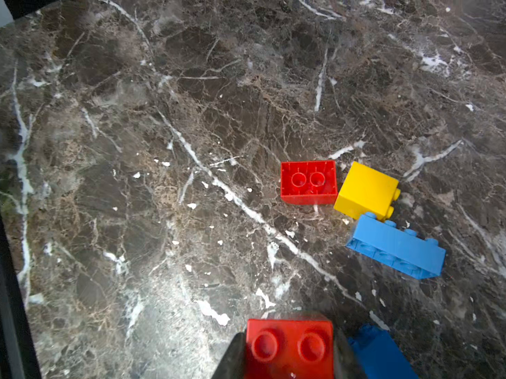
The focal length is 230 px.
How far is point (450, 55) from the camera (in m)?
0.259
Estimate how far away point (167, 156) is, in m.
0.240
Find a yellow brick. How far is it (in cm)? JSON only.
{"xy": [369, 192], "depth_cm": 18.2}
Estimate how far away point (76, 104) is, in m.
0.269
